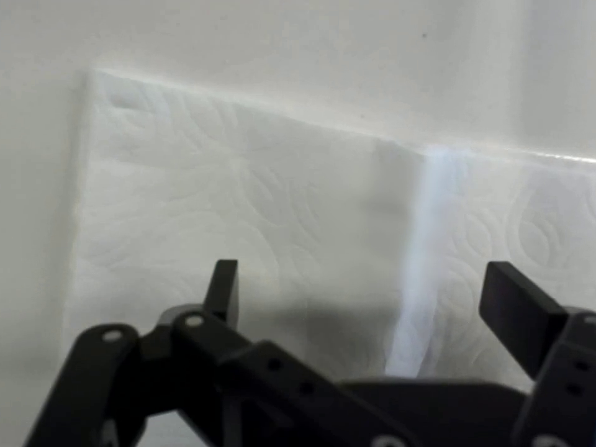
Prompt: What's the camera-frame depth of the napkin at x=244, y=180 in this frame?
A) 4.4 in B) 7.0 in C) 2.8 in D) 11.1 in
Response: B) 7.0 in

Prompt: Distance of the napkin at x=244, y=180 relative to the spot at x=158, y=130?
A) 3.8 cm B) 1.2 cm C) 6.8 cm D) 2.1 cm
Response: A) 3.8 cm

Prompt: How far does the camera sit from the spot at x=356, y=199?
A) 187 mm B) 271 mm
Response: A) 187 mm

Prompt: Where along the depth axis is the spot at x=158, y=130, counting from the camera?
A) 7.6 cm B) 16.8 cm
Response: B) 16.8 cm

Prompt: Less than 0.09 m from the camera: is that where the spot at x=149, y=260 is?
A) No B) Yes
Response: A) No

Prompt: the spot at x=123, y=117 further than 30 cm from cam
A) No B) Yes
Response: A) No

